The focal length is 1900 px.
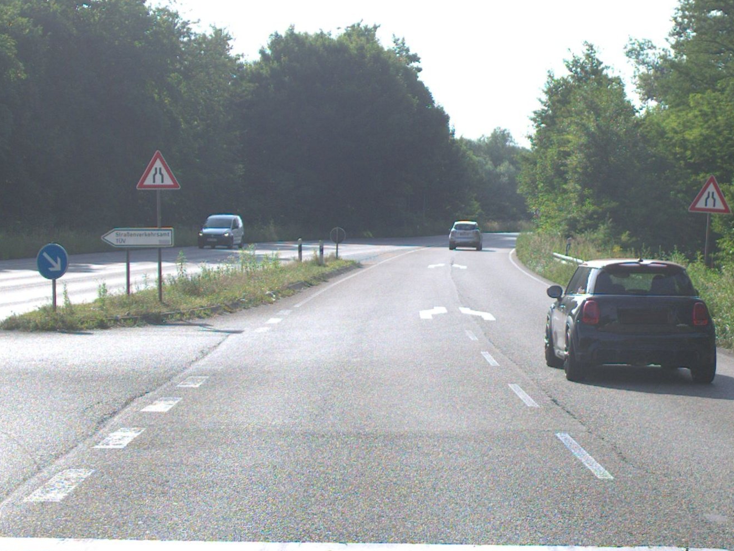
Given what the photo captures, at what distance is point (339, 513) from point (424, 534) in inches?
34.1

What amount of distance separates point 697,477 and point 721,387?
8.70 m

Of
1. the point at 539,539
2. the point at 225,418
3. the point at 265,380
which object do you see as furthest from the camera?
the point at 265,380

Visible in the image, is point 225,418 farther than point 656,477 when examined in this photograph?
Yes

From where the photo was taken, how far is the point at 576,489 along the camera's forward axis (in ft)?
39.8

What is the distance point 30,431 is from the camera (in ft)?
50.0

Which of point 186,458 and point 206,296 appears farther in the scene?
point 206,296

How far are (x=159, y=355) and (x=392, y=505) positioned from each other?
1379cm

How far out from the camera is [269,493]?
11.8 meters

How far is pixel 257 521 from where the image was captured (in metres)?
10.6

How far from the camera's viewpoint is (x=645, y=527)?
10.5m

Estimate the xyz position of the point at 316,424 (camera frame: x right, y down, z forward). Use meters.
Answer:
(-0.43, 1.27, 16.26)

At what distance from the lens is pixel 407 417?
55.9 feet

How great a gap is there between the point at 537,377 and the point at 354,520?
1185 centimetres

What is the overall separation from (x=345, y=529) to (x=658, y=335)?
1110 cm

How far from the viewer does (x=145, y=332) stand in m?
30.3

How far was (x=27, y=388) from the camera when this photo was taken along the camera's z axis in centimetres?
1945

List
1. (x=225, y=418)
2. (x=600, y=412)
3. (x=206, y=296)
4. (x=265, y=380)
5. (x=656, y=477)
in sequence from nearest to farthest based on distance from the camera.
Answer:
(x=656, y=477)
(x=225, y=418)
(x=600, y=412)
(x=265, y=380)
(x=206, y=296)

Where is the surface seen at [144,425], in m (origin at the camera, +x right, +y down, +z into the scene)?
(-1.86, 1.25, 15.91)

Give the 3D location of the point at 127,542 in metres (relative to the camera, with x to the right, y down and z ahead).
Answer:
(-1.22, 1.35, 9.69)

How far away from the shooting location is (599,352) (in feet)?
68.6

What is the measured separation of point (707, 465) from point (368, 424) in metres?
3.59

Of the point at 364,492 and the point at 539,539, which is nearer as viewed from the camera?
the point at 539,539
